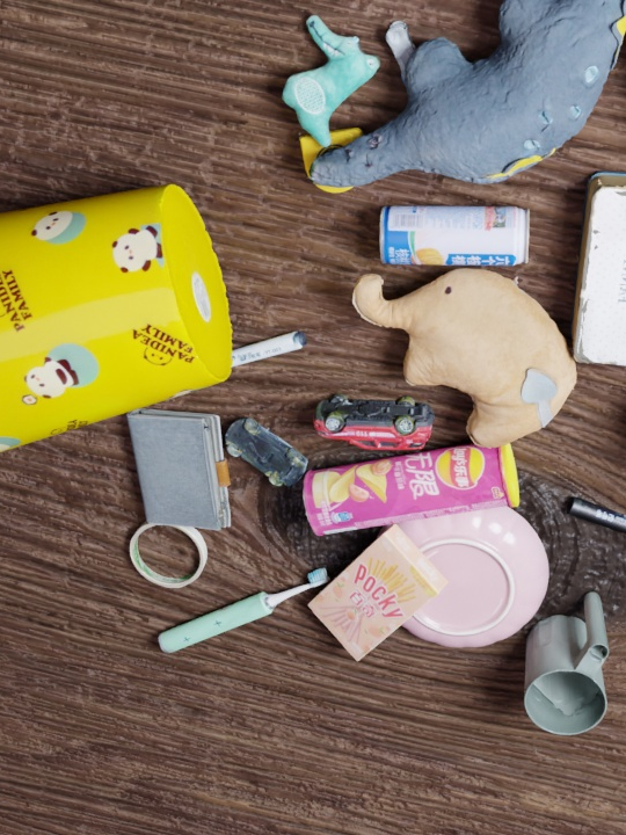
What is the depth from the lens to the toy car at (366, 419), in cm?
106.5
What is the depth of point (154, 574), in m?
1.179
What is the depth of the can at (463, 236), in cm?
97.4
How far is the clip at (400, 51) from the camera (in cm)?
93.1
